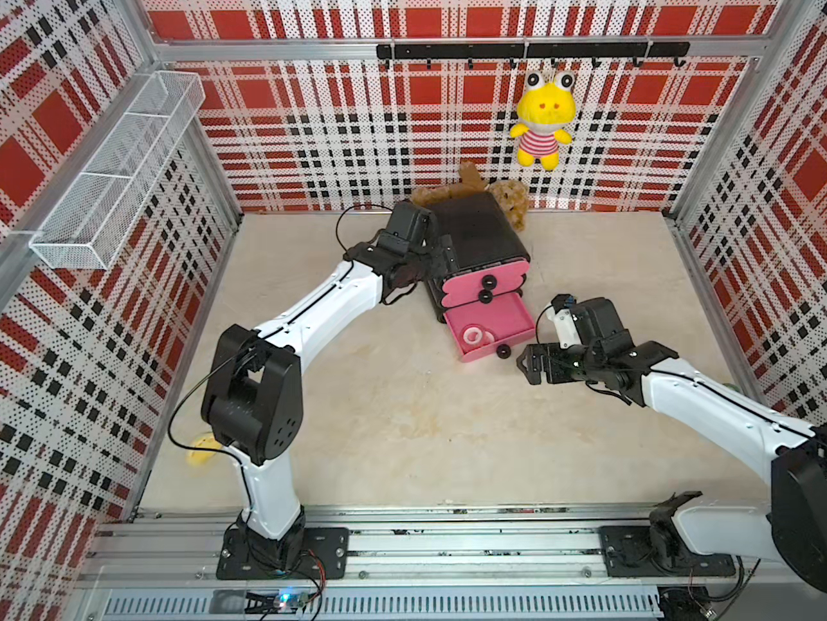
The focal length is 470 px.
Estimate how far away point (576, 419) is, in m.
0.898
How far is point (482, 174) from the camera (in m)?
1.214
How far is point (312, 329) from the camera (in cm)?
53.1
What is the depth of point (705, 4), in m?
0.873
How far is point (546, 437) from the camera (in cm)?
87.4
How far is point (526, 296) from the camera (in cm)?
104.5
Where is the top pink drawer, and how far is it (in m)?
(512, 269), 0.906 m
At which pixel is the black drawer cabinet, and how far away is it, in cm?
(481, 236), 97.1 cm
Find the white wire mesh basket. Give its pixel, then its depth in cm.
(87, 229), 69.7 cm
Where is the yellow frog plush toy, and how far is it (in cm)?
(546, 106), 93.5 cm
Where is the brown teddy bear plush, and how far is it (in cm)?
(515, 199), 115.8 cm
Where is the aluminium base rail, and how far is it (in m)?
(400, 564), 0.742 m
